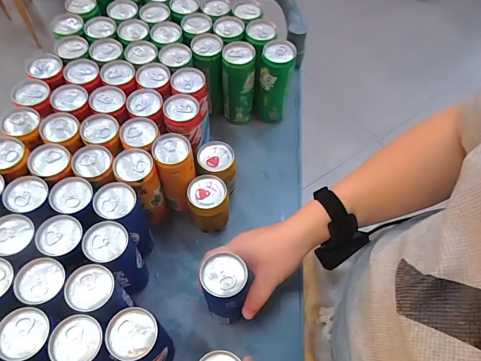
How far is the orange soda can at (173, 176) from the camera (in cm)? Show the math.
Edges: (164, 134), (187, 210)
Physical span ≈ 12.3 cm
Span in pixels = √((187 - 164)² + (210 - 134)²) = 79 px
Focal length ≈ 330 px
Depth = focal length · physical span / span in pixels = 330 · 12.3 / 79 = 51.4 cm
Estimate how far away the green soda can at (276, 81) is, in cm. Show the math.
Edges: (281, 40), (269, 123)
Physical span ≈ 15.2 cm
Span in pixels = √((281 - 269)² + (123 - 40)²) = 84 px
Depth = focal length · physical span / span in pixels = 330 · 15.2 / 84 = 59.7 cm
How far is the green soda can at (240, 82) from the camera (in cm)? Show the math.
Edges: (238, 40), (238, 124)
Physical span ≈ 15.3 cm
Span in pixels = 124 - 40 = 84 px
Depth = focal length · physical span / span in pixels = 330 · 15.3 / 84 = 60.1 cm
